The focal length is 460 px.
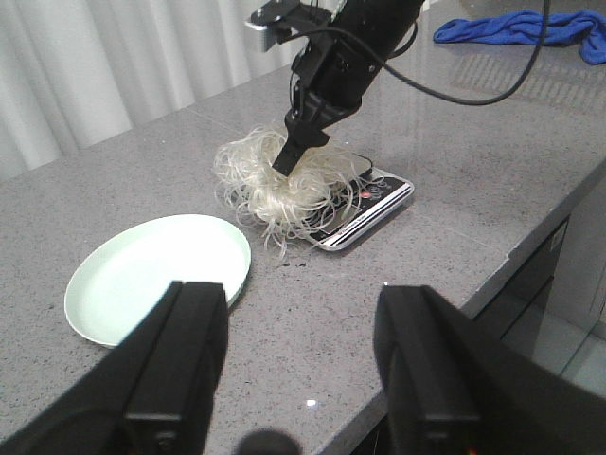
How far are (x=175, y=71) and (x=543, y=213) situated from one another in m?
0.645

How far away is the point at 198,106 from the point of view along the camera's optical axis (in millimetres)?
869

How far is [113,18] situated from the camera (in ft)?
2.490

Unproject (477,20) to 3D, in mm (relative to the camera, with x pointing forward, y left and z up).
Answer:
(993, -369, 394)

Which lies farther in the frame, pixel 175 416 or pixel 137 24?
pixel 137 24

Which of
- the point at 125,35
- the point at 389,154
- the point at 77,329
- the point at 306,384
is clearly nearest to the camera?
the point at 306,384

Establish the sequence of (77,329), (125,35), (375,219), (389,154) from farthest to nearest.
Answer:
(125,35) > (389,154) > (375,219) > (77,329)

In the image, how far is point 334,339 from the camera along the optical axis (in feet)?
1.311

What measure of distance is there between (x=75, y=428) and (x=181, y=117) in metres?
0.815

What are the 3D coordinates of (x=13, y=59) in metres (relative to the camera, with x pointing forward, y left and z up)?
(0.677, 0.420, 0.213)

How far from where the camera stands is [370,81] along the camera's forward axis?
0.414 metres

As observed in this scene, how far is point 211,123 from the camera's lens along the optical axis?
79.8 centimetres

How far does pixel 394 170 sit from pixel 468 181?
0.093 metres

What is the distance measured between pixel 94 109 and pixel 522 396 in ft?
2.699

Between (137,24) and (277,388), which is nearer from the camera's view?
(277,388)

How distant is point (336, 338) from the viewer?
400 mm

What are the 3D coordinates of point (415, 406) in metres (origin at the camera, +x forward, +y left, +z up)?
(0.081, -0.019, -0.034)

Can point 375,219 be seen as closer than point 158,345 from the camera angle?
No

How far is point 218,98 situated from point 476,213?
56.1 cm

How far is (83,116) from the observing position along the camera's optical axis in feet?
2.544

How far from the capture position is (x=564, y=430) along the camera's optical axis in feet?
0.203

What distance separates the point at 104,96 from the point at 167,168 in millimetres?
198

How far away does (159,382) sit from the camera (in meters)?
0.080
